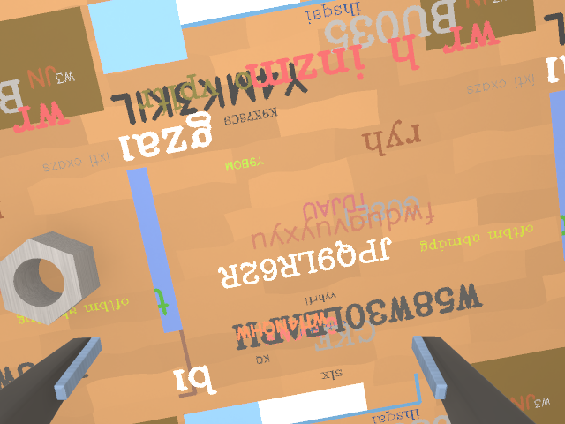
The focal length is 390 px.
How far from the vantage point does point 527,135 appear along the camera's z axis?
0.563 feet

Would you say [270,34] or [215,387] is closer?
[270,34]

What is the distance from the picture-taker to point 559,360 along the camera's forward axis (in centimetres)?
18.6

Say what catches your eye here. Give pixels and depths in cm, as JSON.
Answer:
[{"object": "nut", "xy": [30, 285], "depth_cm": 16.9}]

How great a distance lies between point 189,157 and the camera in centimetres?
17.0

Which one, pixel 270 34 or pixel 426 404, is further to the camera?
pixel 426 404

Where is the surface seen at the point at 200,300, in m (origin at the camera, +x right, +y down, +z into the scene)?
(-0.037, 0.041, 0.179)

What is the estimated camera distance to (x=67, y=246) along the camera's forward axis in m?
0.165

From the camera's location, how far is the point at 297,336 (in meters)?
0.182

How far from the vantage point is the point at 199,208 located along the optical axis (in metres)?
0.173

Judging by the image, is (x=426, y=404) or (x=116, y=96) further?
(x=426, y=404)

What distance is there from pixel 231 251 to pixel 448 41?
5.12 inches

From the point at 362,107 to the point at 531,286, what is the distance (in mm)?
114

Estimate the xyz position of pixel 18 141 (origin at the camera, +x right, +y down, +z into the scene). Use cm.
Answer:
(-11.4, -3.0, 16.8)

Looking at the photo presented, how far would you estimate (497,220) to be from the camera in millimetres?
176

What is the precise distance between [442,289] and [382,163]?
2.55 inches

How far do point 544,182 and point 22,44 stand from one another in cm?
23.3

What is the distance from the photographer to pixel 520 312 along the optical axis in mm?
182
